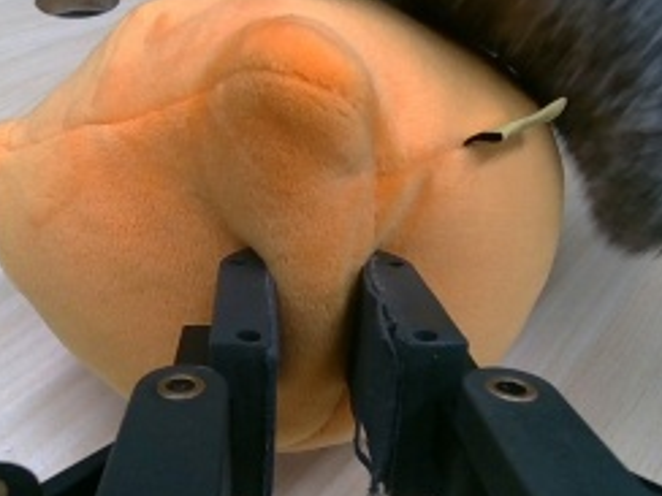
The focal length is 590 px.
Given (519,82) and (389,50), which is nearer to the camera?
(389,50)

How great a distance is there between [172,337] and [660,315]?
19.7 cm

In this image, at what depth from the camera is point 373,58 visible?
0.337ft

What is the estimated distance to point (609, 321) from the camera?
224 millimetres

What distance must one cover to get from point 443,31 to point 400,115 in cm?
6.5

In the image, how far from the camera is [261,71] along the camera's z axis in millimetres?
86

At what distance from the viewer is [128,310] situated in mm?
98

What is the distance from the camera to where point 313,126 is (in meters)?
0.088

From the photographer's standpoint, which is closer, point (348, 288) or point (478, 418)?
point (478, 418)

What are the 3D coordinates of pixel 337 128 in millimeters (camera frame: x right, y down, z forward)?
(1, -18, 89)

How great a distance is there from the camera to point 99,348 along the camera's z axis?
10.5 centimetres

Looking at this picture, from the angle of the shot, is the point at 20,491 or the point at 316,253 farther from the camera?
the point at 316,253

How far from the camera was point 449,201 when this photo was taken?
0.109 meters

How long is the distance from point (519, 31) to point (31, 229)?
0.393ft

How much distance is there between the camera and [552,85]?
0.154 meters

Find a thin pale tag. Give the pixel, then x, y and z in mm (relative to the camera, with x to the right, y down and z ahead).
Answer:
(524,120), at (38, -25, 124)

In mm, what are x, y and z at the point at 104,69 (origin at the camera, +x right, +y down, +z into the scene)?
(-39, -31, 99)

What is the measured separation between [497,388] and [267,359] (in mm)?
28
